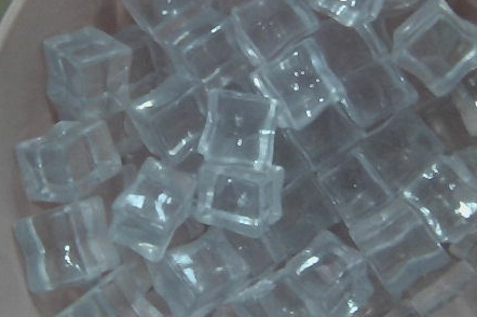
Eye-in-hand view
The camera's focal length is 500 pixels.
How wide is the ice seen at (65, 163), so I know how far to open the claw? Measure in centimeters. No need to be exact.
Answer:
A gripper closing on the ice seen at (65, 163) needs an opening of about 3 cm.
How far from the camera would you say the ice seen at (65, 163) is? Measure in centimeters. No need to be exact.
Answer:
The ice seen at (65, 163) is at a depth of 15 cm.
